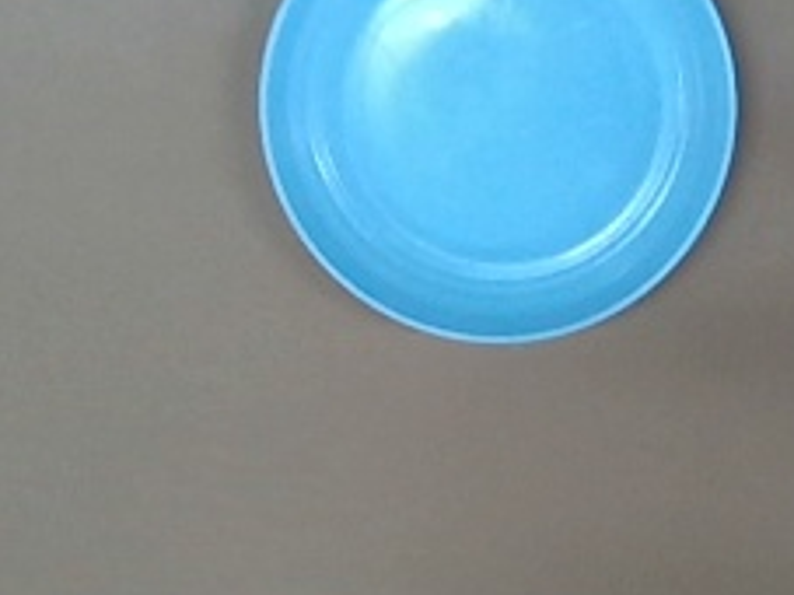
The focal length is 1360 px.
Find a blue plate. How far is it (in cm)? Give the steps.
Location: (501, 89)
Endpoints: (260, 105), (736, 105)
Size in the image = 736 - 260 = 476 px
Real size ≈ 19.9 cm
Distance = focal length * real size / size in the image = 1360 * 19.9 / 476 = 56.9 cm
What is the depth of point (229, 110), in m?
0.59
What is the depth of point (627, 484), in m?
0.62
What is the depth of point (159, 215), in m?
0.60
